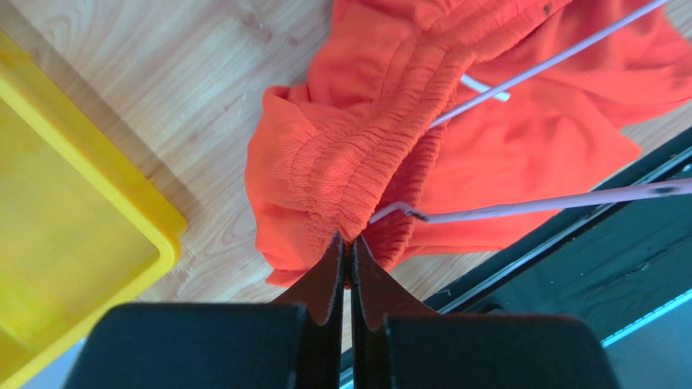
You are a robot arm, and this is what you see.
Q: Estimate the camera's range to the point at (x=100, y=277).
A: 32.5 cm
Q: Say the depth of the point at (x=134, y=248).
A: 31.8 cm
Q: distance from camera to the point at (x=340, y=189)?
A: 14.9 cm
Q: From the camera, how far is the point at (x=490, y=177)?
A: 28.2 cm
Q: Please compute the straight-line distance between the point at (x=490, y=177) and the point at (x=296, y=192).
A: 17.9 cm
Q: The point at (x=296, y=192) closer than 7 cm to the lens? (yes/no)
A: no
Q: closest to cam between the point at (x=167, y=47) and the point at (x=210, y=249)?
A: the point at (x=167, y=47)
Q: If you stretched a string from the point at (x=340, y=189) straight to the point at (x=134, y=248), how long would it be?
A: 26.2 cm
